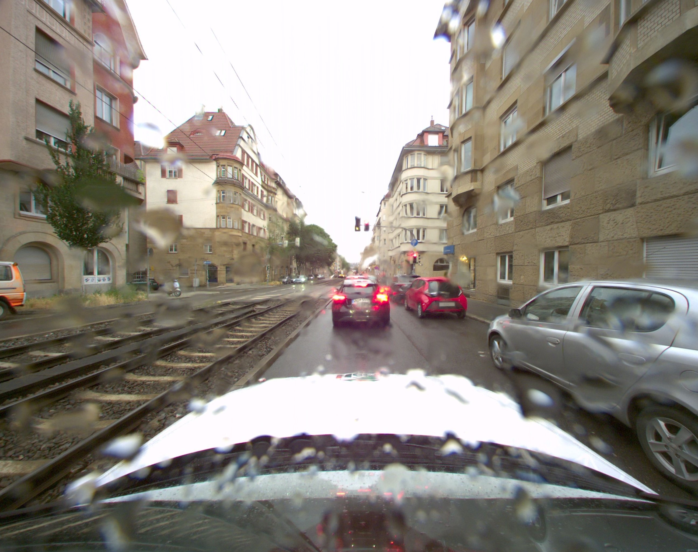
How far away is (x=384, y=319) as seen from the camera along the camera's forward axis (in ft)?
25.2

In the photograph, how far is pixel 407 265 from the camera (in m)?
35.4

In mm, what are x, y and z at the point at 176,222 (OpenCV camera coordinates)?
(-23450, -6782, 34521)

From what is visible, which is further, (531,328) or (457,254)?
(457,254)

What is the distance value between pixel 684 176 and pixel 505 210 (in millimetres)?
7422

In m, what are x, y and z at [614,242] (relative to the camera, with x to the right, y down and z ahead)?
(6.81, -0.83, 6.82)

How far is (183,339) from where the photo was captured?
6.62 metres

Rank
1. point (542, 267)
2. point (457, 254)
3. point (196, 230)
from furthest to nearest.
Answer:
point (196, 230), point (457, 254), point (542, 267)

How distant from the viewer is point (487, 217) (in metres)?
13.4

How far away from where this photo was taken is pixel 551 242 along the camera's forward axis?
356 inches

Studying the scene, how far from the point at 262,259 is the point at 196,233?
1209cm

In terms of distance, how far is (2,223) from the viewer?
39.3 ft

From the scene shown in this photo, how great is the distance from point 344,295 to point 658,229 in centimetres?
753

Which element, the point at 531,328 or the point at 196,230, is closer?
the point at 531,328

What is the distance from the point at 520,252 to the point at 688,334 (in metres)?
9.95

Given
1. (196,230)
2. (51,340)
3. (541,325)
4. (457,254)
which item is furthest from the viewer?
(196,230)

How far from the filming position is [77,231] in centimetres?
1183

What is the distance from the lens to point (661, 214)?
19.0ft

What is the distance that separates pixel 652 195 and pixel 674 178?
19.0 inches

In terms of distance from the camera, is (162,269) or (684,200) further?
(162,269)

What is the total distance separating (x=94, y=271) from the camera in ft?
54.2

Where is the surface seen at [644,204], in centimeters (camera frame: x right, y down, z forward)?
(680, -161, 611)

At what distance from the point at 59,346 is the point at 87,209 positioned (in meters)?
9.08
